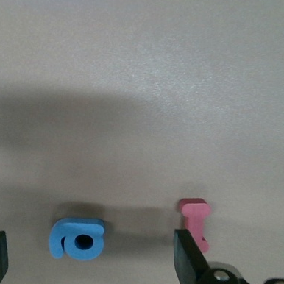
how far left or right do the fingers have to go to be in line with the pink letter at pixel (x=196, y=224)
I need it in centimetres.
Around 6.1 cm right.
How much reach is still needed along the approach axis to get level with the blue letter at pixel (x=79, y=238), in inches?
0.3 in from the fingertips.
